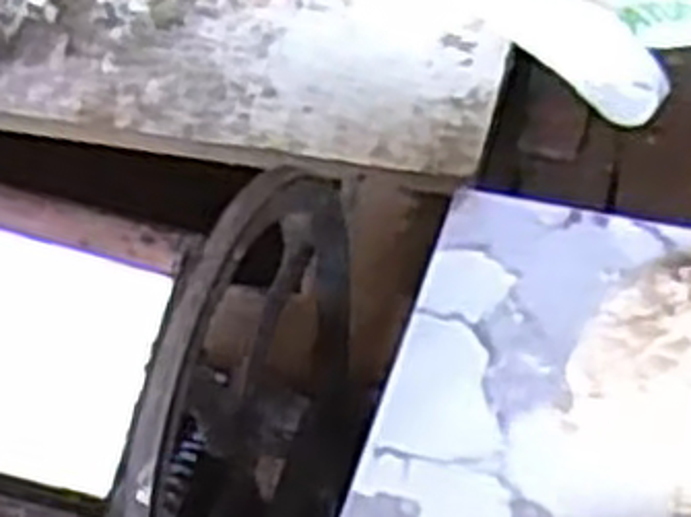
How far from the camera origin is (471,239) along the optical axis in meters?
0.800

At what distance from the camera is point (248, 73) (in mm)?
1184

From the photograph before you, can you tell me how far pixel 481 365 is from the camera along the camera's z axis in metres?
0.749

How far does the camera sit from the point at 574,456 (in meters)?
0.705

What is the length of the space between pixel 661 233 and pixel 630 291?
66 millimetres

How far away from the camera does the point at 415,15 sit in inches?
47.27

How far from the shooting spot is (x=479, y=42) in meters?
1.169

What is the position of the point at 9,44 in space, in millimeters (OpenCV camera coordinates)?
(-294, -188, 1241)

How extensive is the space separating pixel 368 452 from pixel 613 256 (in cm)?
18.0

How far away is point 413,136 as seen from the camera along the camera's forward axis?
112.5 centimetres

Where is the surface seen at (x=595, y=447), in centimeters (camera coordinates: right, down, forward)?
(12.7, 9.6, 70.4)

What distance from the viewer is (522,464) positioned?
0.709m

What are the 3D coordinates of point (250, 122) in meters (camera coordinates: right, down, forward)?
(-0.077, -0.112, 1.156)

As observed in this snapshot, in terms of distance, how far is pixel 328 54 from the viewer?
3.888 feet
